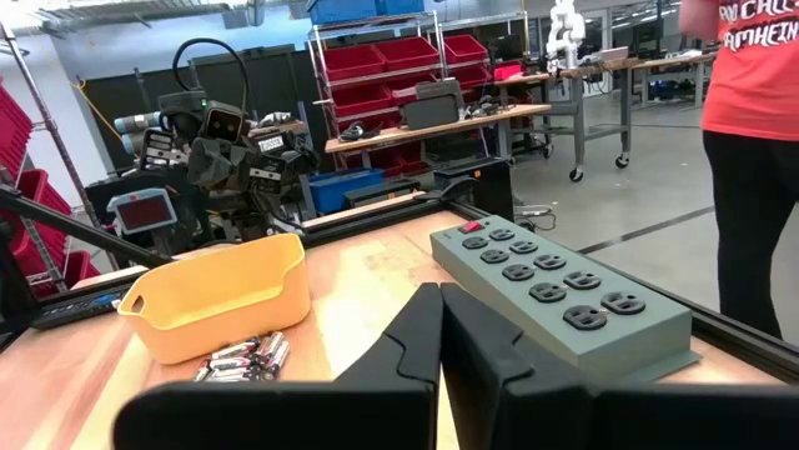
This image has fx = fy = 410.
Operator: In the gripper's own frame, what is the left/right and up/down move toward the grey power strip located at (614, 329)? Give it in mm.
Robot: 156 millimetres to the right, 130 millimetres down
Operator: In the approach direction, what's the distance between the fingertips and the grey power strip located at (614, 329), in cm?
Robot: approx. 17.4 centimetres
